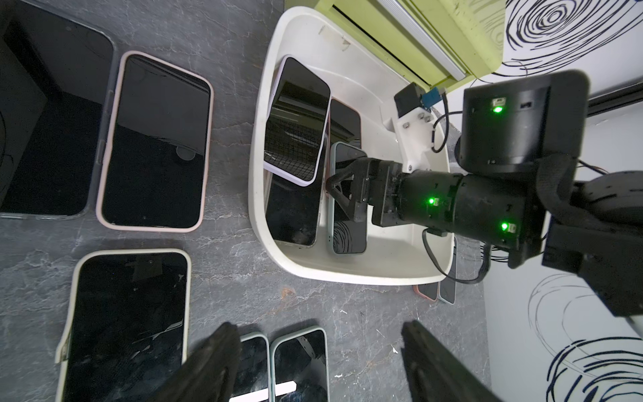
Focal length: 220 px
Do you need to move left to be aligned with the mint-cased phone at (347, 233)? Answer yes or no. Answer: No
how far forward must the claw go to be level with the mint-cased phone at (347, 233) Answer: About 199 mm
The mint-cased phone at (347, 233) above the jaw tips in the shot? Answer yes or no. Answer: Yes
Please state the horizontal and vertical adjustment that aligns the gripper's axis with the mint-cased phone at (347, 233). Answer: 40 mm to the right, 88 mm down
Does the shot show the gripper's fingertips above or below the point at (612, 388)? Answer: Above
